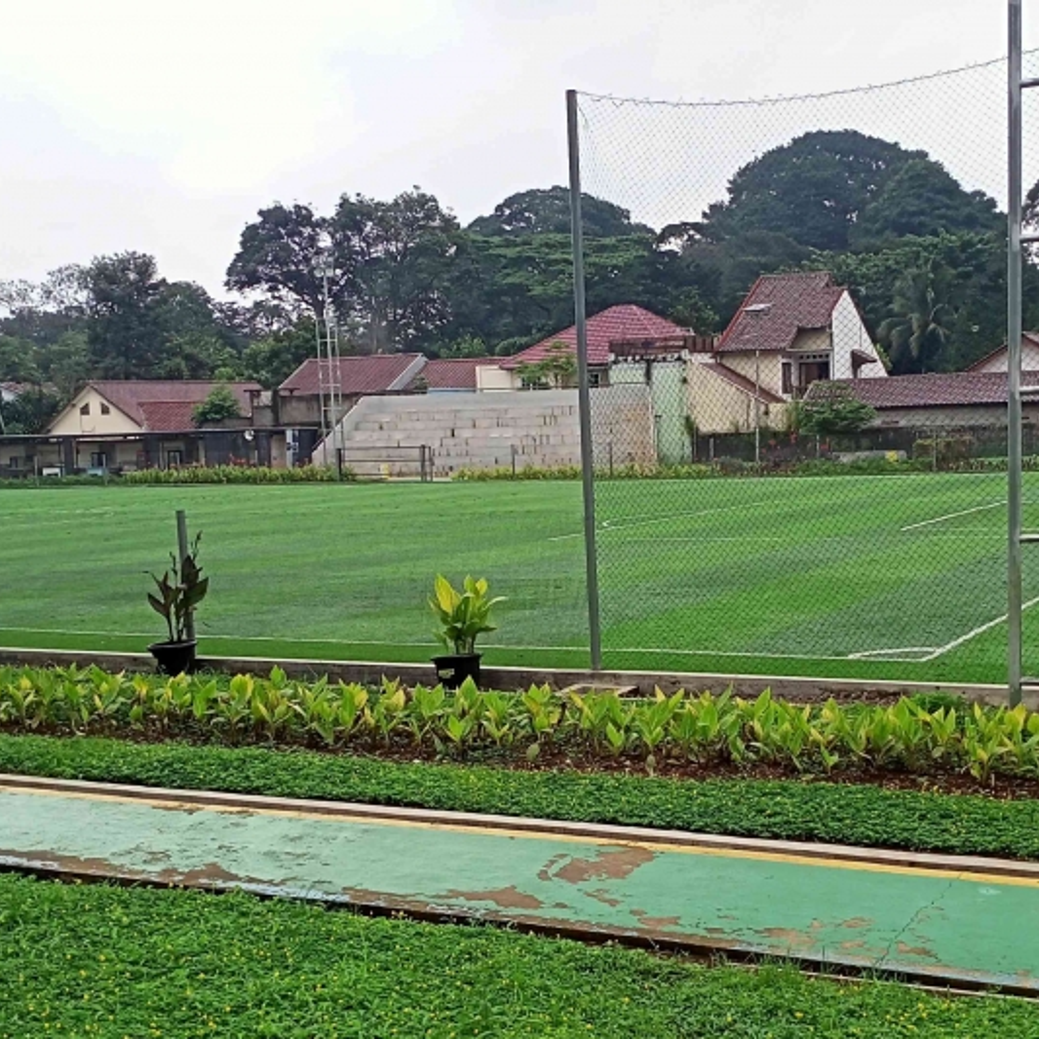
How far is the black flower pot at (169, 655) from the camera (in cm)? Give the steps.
Opposite edges: (147, 649), (196, 649)
Physical span ≈ 31.5 cm
Span in pixels = 196 - 147 = 49 px
Focal length ≈ 1400 px
Depth = focal length · physical span / span in pixels = 1400 · 31.5 / 49 = 900.0 cm
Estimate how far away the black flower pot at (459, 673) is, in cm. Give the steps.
Opposite edges: (435, 671), (480, 671)
Physical span ≈ 26.7 cm
Span in pixels = 480 - 435 = 45 px
Depth = focal length · physical span / span in pixels = 1400 · 26.7 / 45 = 830.7 cm
